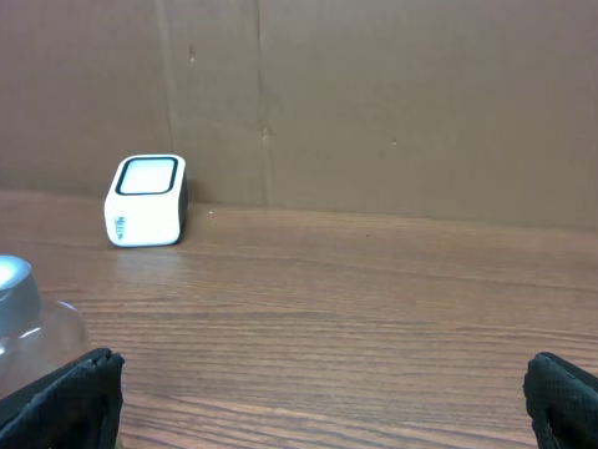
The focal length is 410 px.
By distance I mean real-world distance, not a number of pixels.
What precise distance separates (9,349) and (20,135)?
0.65 meters

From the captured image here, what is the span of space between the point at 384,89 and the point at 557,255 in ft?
1.05

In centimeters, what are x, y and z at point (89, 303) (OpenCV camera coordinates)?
(-21.3, 8.1, 43.1)

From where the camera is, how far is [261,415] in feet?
0.98

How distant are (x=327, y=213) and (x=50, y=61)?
475mm

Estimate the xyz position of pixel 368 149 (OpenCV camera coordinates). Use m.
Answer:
(0.102, -0.110, 0.585)

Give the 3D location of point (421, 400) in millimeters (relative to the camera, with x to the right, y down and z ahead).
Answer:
(95, 136, 305)

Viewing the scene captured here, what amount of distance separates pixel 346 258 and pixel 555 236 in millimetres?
310

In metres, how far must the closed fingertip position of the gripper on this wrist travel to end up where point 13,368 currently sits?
0.17

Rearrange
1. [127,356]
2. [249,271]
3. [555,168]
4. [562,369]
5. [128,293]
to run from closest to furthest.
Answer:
[562,369] < [127,356] < [128,293] < [249,271] < [555,168]

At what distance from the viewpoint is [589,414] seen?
0.07 metres

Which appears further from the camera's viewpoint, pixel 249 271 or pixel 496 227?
pixel 496 227

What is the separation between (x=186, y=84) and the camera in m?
0.60

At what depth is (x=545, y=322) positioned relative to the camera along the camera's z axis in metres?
0.38

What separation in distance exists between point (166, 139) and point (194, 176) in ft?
0.23

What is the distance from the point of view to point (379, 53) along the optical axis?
527mm

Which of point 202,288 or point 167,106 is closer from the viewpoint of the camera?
point 202,288

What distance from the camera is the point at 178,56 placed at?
0.59 meters

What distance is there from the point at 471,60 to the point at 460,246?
0.799ft

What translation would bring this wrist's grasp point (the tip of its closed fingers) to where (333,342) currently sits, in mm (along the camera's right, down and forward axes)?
(24, 73, 273)

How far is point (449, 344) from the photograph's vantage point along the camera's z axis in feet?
1.18

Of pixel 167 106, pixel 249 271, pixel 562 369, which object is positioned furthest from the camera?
pixel 167 106

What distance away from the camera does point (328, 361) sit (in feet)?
1.14

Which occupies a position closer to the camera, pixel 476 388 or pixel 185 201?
pixel 476 388

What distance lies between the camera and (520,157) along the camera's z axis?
542 millimetres

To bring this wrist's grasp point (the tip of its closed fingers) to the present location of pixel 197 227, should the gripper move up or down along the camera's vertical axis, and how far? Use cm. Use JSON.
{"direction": "up", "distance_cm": 3.0}

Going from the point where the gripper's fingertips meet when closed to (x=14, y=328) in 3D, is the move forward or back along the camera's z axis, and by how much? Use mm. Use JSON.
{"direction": "forward", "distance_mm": 92}
